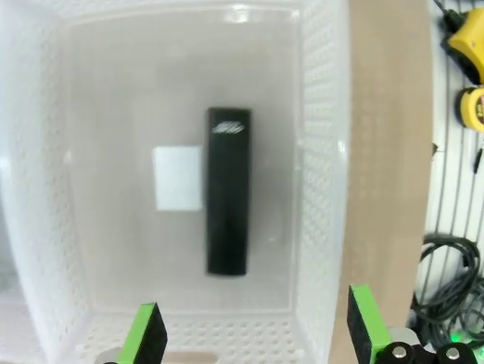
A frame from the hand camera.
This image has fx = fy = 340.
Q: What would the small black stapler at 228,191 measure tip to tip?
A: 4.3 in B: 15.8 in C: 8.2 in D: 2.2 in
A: A
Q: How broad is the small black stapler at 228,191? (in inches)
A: 1.2 in
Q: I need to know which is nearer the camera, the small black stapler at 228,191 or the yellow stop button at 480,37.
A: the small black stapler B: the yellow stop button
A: A
